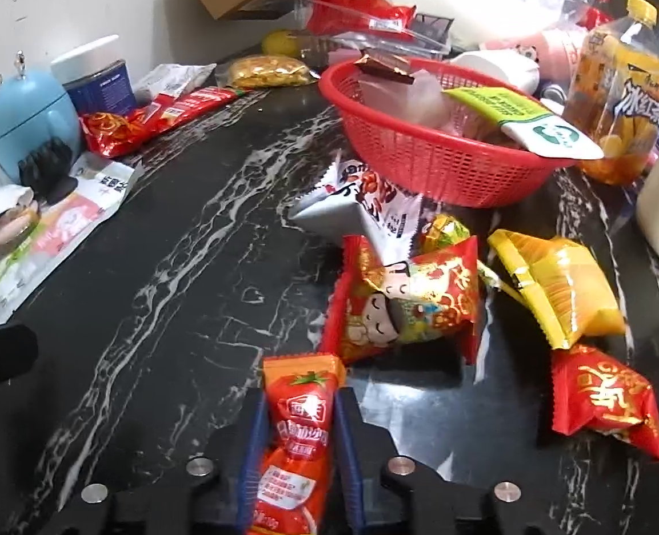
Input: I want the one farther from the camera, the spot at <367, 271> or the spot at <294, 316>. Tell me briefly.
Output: The spot at <294, 316> is further.
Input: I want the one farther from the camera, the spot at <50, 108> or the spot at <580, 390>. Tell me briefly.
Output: The spot at <50, 108> is further.
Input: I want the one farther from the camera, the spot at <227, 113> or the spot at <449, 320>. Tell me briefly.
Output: The spot at <227, 113> is further.
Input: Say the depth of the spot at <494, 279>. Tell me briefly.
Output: Roughly 6.2 inches.
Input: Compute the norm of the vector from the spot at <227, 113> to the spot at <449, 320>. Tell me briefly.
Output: It comes to 11.5 inches.
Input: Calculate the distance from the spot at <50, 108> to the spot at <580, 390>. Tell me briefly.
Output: I get 15.3 inches.
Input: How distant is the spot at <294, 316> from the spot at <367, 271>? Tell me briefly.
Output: Roughly 1.7 inches.
